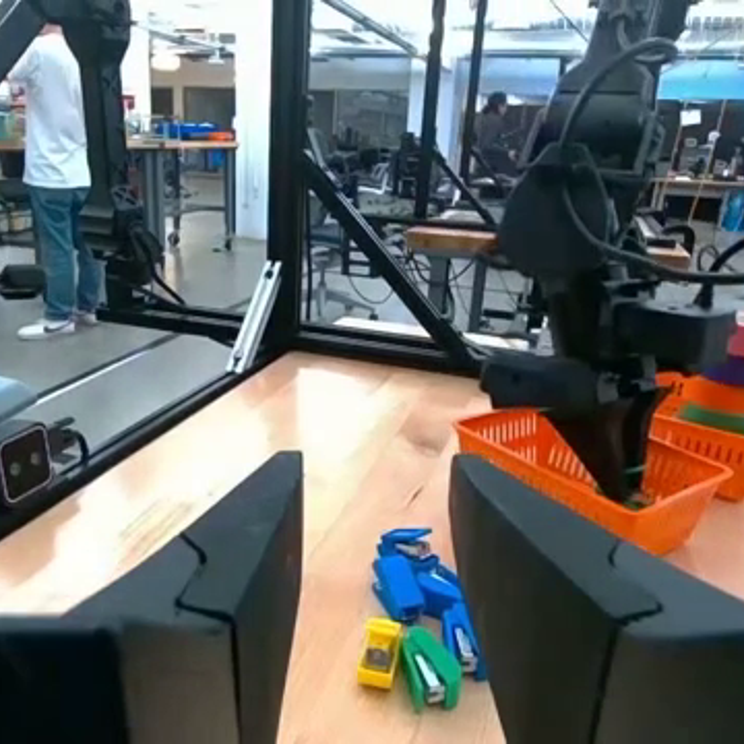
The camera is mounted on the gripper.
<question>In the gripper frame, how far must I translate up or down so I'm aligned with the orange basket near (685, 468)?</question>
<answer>down: 17.2 cm</answer>
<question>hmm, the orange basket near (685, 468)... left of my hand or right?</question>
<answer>right</answer>
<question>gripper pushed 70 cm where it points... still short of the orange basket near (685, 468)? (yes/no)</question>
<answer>no</answer>
